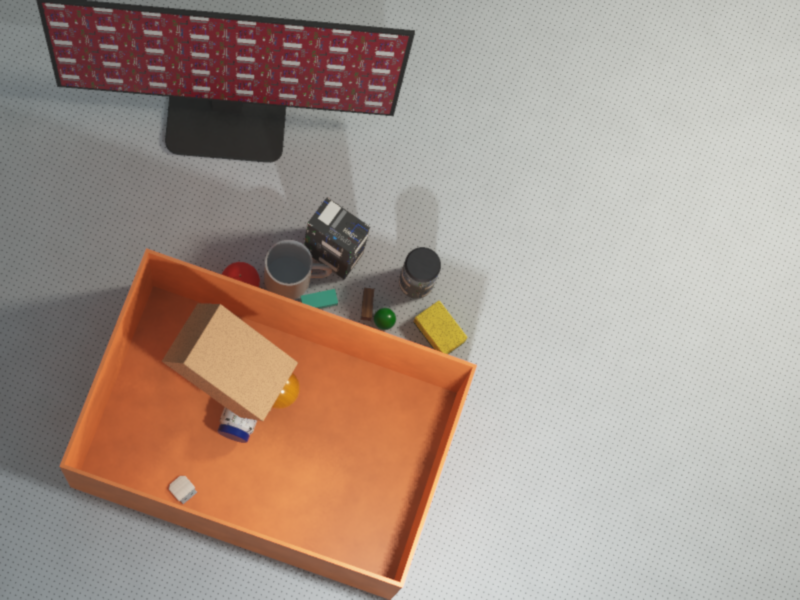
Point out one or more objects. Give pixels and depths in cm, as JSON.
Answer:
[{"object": "monitor", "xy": [225, 69], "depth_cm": 313.8}, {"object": "plug", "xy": [182, 489], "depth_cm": 317.8}]

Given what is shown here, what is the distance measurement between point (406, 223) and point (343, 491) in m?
0.519

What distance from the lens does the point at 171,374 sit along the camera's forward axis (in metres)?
3.236

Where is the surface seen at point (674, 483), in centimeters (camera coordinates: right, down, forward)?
(50.1, 33.5, 327.5)

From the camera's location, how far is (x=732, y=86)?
348.8 cm

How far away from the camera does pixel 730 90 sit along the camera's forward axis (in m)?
3.486

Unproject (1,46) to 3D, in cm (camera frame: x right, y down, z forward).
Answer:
(-74.8, -47.6, 336.8)

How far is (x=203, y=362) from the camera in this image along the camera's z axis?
2.982 m

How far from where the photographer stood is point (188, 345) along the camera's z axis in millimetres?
2993

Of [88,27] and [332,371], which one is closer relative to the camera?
[88,27]

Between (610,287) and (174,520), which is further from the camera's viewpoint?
(610,287)

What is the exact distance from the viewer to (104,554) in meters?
3.146

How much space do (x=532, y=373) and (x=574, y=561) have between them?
0.351m

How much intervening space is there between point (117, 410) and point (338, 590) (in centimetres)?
50.8

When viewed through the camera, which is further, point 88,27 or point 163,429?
point 163,429

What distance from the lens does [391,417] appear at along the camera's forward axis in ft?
10.676

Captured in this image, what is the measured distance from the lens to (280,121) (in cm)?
337.2

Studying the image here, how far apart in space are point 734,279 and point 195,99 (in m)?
1.070
